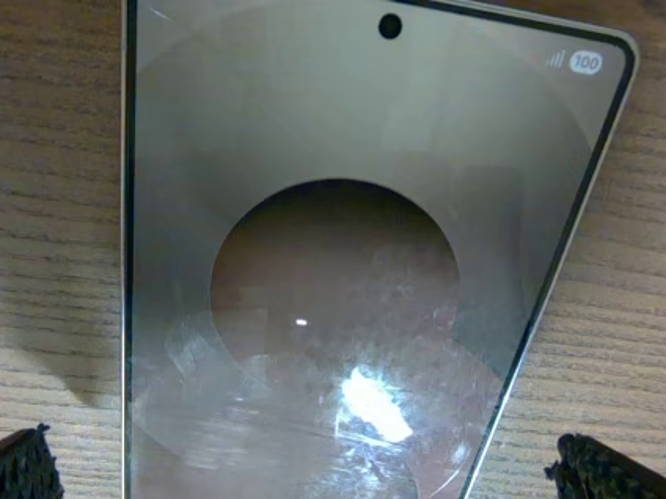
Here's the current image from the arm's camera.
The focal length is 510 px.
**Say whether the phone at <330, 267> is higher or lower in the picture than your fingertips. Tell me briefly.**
In the picture, the phone at <330, 267> appears higher than the fingertips.

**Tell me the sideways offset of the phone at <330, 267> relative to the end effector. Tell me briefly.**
Estimate: 3 mm to the right.

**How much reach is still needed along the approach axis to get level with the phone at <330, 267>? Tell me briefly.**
Still 20 mm.

